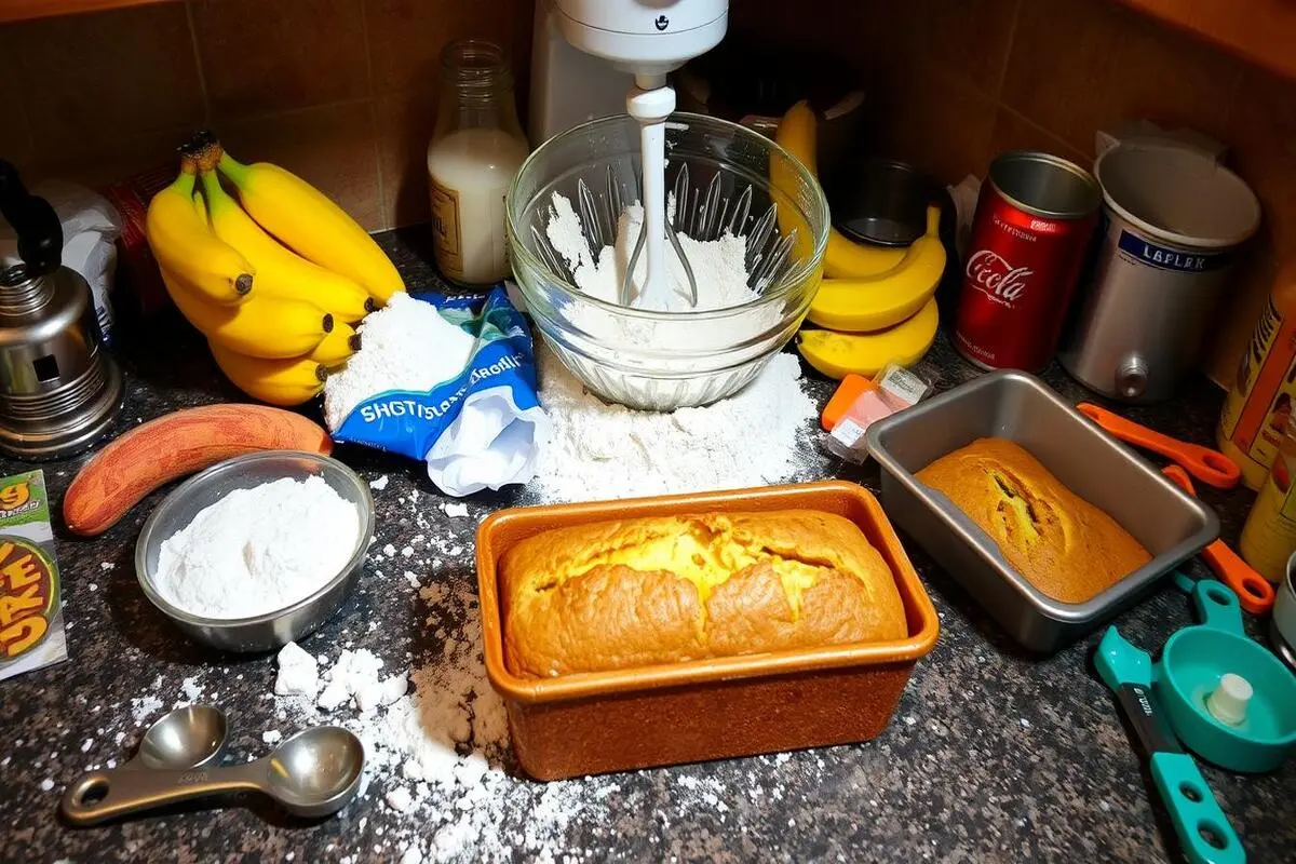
Give me a length estimate for the metal measuring spoon at <274, 774>. In m, please.
Answer: It's about 0.151 metres long.
Give me a length estimate for the metal loaf pan at <702, 688>. In m, please.
Answer: It's about 0.223 metres long.
Give me a length estimate for the bunch of yellow banana at <867, 285>. In m, please.
Answer: It's about 0.181 metres long.
Give me a length estimate for the cracked crust of loaf at <693, 592>. In m, please.
Answer: It's about 0.196 metres long.
0.4 metres wide hole, the glass mixing bowl at <700, 213> pass or not
Yes or no?
Answer: Yes.
hey which is further back, the bunch of yellow banana at <867, 285> or the metal measuring spoon at <274, 774>
Answer: The bunch of yellow banana is deeper.
When you look at this picture and think about how far things are from the camera, which would you say is nearer, the glass mixing bowl at <700, 213> or the metal loaf pan at <702, 688>?
Answer: The metal loaf pan sits closer.
